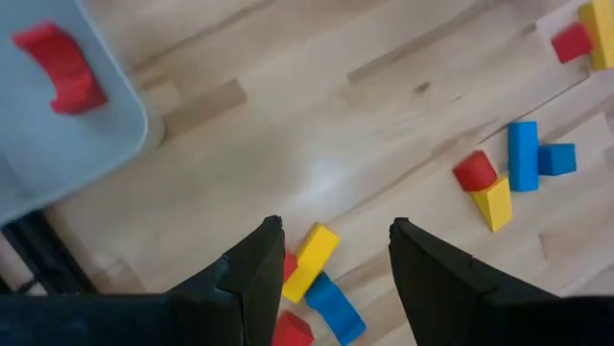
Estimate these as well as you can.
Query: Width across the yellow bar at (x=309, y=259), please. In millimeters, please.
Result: ~28 millimeters.
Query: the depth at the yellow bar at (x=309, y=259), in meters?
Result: ~0.294 meters.
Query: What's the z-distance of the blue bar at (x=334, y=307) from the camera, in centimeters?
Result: ~30.4 centimeters.
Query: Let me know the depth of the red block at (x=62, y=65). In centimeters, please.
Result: ~24.3 centimeters.
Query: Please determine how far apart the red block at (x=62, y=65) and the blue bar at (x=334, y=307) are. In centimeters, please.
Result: ~31.3 centimeters.
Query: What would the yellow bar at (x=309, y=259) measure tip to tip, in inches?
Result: ~3.0 inches.
